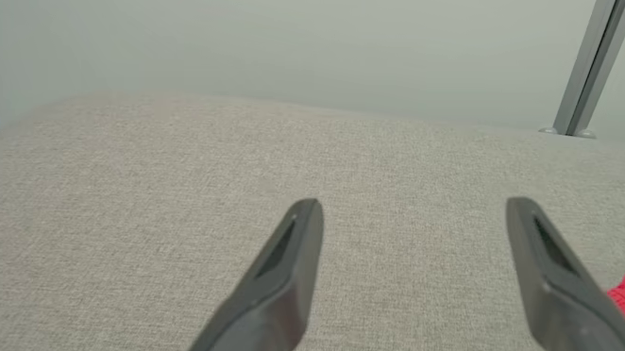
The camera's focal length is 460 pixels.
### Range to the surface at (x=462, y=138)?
17.1 inches from the camera.

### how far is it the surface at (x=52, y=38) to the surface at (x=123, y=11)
Roughly 5.1 inches.

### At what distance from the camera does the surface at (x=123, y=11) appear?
About 30.3 inches from the camera.

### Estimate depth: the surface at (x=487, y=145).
The surface at (x=487, y=145) sits about 16.6 inches away.

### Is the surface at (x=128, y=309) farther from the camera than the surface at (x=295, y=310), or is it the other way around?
Looks like the surface at (x=128, y=309).

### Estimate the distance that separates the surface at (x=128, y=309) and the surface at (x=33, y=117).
That's roughly 11.6 inches.

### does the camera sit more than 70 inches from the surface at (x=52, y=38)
No

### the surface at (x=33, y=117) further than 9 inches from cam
Yes

